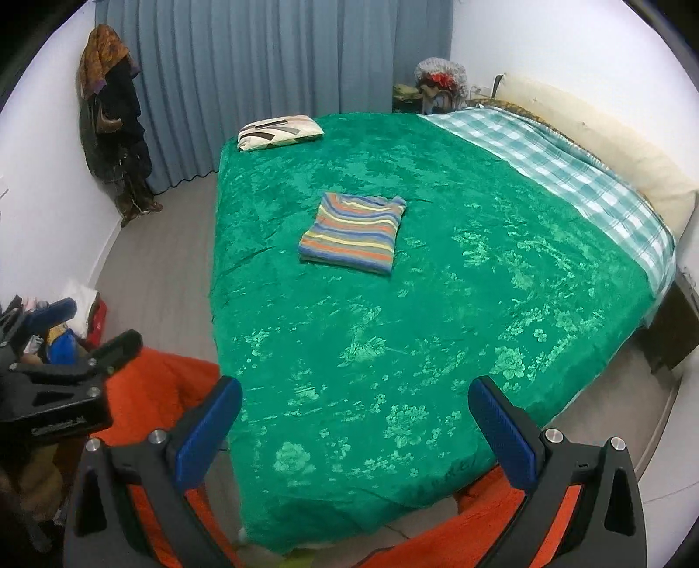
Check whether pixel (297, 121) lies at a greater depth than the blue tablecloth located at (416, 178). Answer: Not in this picture
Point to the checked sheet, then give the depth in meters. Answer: (568, 175), 0.939 metres
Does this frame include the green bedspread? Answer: Yep
